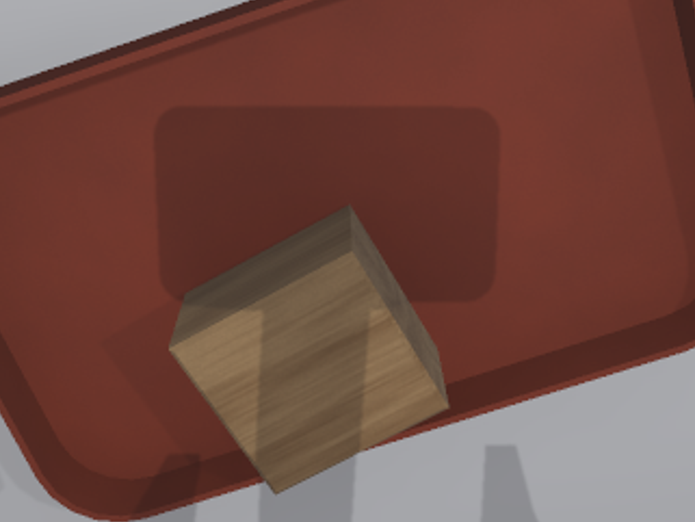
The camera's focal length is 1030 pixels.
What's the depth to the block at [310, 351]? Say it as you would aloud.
Twenty-five centimetres.
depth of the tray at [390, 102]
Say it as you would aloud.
Twenty-six centimetres.
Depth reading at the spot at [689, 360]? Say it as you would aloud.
Twenty-nine centimetres.
